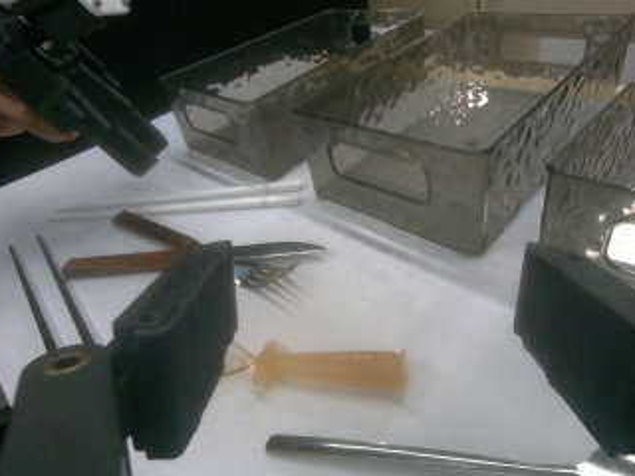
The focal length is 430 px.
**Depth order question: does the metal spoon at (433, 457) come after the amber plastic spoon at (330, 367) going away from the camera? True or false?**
false

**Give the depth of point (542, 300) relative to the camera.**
approx. 0.087 metres

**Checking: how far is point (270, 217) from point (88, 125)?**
approx. 0.148 metres

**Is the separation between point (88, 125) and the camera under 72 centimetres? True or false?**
true

